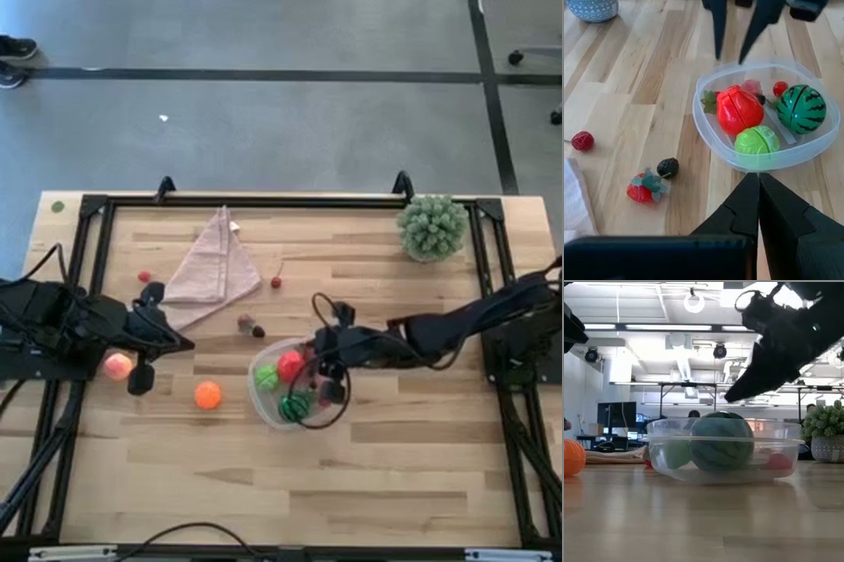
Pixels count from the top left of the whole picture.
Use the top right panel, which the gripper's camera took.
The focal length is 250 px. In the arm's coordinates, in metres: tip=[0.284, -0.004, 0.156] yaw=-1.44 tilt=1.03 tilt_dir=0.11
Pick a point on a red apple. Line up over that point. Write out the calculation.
Red apple: pixel (739, 110)
Where the gripper would land: (745, 274)
Error right in the picture ~ -0.007 m
Error up in the picture ~ 0.168 m
Picture right, in the arm's axes = (cos(yaw), sin(yaw)) = (cos(-1.44), sin(-1.44)) = (0.130, -0.991)
Picture up, in the arm's axes = (-sin(yaw), cos(yaw)) = (0.991, 0.130)
Move = error right * picture right + error up * picture up = -0.007 * (0.130, -0.991) + 0.168 * (0.991, 0.130) = (0.166, 0.029) m
Target = tip + move = (0.284, -0.004) + (0.166, 0.029) = (0.450, 0.025) m
Length of the move = sqrt(0.166**2 + 0.029**2) = 0.169 m
Lined up before the move (within 0.02 m)? 0.169 >= 0.02, so no
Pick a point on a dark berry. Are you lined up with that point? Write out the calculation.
Dark berry: pixel (667, 166)
Where the gripper would land: (745, 274)
Error right in the picture ~ -0.089 m
Error up in the picture ~ 0.107 m
Picture right, in the arm's axes = (cos(yaw), sin(yaw)) = (cos(-1.44), sin(-1.44)) = (0.130, -0.991)
Picture up, in the arm's axes = (-sin(yaw), cos(yaw)) = (0.991, 0.130)
Move = error right * picture right + error up * picture up = -0.089 * (0.130, -0.991) + 0.107 * (0.991, 0.130) = (0.094, 0.102) m
Target = tip + move = (0.284, -0.004) + (0.094, 0.102) = (0.378, 0.098) m
Length of the move = sqrt(0.094**2 + 0.102**2) = 0.139 m
Lined up (within 0.02 m)? 0.139 >= 0.02, so no
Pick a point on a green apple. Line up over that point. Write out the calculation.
Green apple: pixel (757, 139)
Where the gripper would land: (745, 274)
Error right in the picture ~ 0.013 m
Error up in the picture ~ 0.128 m
Picture right, in the arm's axes = (cos(yaw), sin(yaw)) = (cos(-1.44), sin(-1.44)) = (0.130, -0.991)
Picture up, in the arm's axes = (-sin(yaw), cos(yaw)) = (0.991, 0.130)
Move = error right * picture right + error up * picture up = 0.013 * (0.130, -0.991) + 0.128 * (0.991, 0.130) = (0.129, 0.004) m
Target = tip + move = (0.284, -0.004) + (0.129, 0.004) = (0.413, 0.000) m
Length of the move = sqrt(0.129**2 + 0.004**2) = 0.129 m
Lined up before the move (within 0.02 m)? 0.129 >= 0.02, so no
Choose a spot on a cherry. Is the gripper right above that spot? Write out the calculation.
Cherry: pixel (583, 141)
Where the gripper would land: (745, 274)
Error right in the picture ~ -0.203 m
Error up in the picture ~ 0.147 m
Picture right, in the arm's axes = (cos(yaw), sin(yaw)) = (cos(-1.44), sin(-1.44)) = (0.130, -0.991)
Picture up, in the arm's axes = (-sin(yaw), cos(yaw)) = (0.991, 0.130)
Move = error right * picture right + error up * picture up = -0.203 * (0.130, -0.991) + 0.147 * (0.991, 0.130) = (0.119, 0.220) m
Target = tip + move = (0.284, -0.004) + (0.119, 0.220) = (0.403, 0.216) m
Length of the move = sqrt(0.119**2 + 0.220**2) = 0.250 m
Lined up (within 0.02 m)? 0.250 >= 0.02, so no
